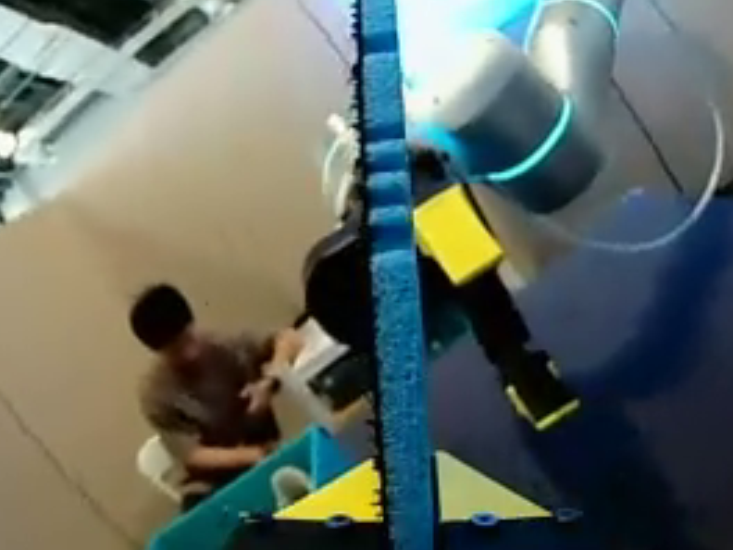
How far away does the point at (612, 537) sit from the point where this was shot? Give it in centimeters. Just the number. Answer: 42.7
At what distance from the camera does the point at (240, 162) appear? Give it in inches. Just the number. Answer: 93.5
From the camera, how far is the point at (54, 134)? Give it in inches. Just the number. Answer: 265.6
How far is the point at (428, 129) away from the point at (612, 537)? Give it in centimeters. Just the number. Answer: 37.3
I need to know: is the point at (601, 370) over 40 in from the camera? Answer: Nope
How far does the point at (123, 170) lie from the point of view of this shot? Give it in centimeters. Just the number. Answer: 244.4
